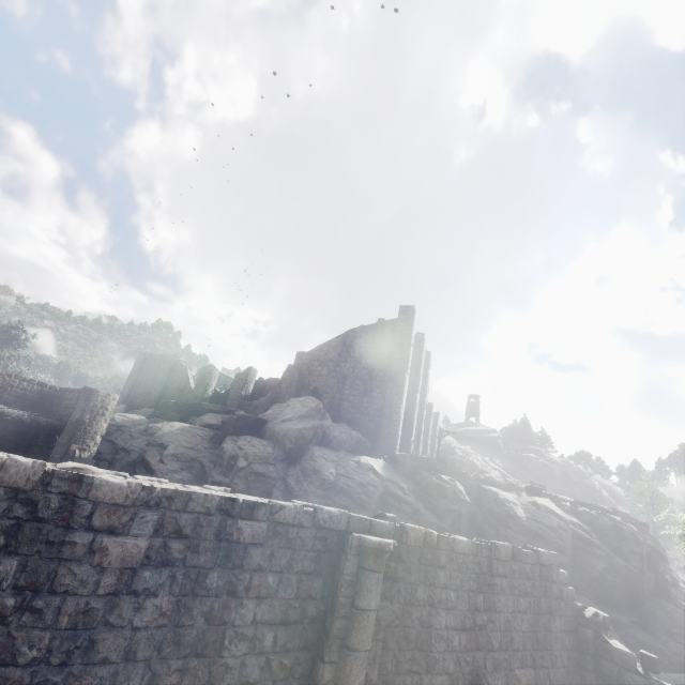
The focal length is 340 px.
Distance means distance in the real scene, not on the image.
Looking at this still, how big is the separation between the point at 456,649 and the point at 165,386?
34.5 metres

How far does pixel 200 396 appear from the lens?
33.0 m

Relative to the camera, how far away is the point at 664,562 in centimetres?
2202

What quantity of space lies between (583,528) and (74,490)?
24039 millimetres

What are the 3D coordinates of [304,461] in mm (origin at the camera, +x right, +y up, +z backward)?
(-2104, -6609, -18969)

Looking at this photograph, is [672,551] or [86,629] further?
[672,551]

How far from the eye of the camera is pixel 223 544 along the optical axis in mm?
6168

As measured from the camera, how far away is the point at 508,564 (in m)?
9.87

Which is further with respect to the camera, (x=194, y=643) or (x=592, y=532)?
(x=592, y=532)

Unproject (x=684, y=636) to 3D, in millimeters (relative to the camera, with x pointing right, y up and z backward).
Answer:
(18050, -15508, -18078)

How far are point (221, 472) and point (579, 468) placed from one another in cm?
7013

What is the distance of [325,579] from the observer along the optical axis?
23.0 feet

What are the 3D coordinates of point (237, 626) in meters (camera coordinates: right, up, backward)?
(-1.85, -4.98, -6.01)

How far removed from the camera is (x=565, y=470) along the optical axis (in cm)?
6291

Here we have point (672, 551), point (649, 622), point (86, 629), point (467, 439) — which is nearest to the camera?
point (86, 629)

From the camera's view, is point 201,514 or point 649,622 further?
point 649,622

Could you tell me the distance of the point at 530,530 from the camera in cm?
1842

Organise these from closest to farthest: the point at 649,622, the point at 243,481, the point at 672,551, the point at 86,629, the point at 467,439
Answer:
the point at 86,629, the point at 243,481, the point at 649,622, the point at 672,551, the point at 467,439

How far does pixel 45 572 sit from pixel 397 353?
2458cm

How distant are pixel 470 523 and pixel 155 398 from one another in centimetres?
3088

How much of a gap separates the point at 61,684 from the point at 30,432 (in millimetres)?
21145

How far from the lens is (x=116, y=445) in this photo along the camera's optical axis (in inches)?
849

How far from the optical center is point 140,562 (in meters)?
5.46
